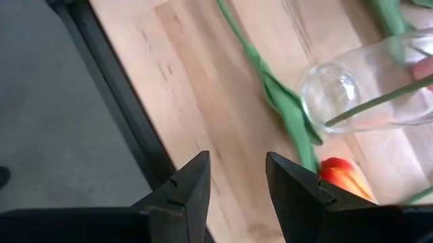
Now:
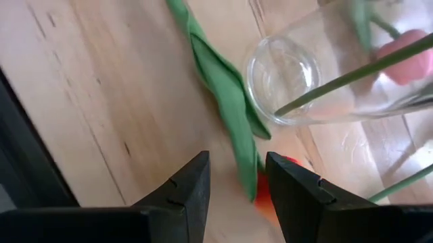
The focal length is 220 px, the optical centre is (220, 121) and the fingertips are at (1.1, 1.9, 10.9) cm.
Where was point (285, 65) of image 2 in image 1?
[332, 86]
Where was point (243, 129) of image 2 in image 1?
[303, 139]
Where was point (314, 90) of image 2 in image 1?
[359, 105]
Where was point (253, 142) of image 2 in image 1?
[311, 148]
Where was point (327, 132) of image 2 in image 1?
[371, 138]
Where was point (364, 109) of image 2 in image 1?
[402, 118]
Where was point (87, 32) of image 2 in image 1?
[191, 75]
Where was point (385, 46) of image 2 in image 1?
[420, 62]
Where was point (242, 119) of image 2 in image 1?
[302, 131]
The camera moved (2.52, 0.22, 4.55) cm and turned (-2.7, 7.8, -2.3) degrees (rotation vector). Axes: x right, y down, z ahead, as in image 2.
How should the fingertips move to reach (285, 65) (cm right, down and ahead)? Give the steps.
Match in image 1: (332, 86)
Lens distortion: small, but the parallax is too slight for a reliable depth
Depth by eye ~ 14.4 cm
Right of the camera = (x - centre x) * depth / focal length = (285 - 220) * 14.4 / 220 = 4.3 cm
Down from the camera = (y - centre y) * depth / focal length = (65 - 121) * 14.4 / 220 = -3.7 cm
From the fingertips = (right, down, depth) - fingertips = (4.3, -3.7, 14.4) - (1.1, 1.9, 10.9) = (3.2, -5.6, 3.5) cm
Would closing now pinch that exact spot? no
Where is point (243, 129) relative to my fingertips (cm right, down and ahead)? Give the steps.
Match in image 1: (303, 139)
Lens distortion: small
Corrected for the turn = (303, 139) rotated by (2.7, -7.8, 2.3) degrees = (270, 131)
Parallax in x = 270 - 243 = 27 px
Pixels from centre = 270 - 220 = 50 px
Depth = (focal length * move right - pixels from centre * move ahead) / parallax = (220 * 2.52 - 50 * 4.55) / 27 = (554.4 - 227.5) / 27 = 326.9 / 27 = 12.1 cm
Right of the camera = (x - centre x) * depth / focal length = (243 - 220) * 12.1 / 220 = 1.3 cm
Down from the camera = (y - centre y) * depth / focal length = (129 - 121) * 12.1 / 220 = 0.4 cm
From the fingertips = (right, down, depth) - fingertips = (1.3, 0.4, 12.1) - (1.1, 1.9, 10.9) = (0.2, -1.5, 1.2) cm
Would closing now pinch that exact spot? no
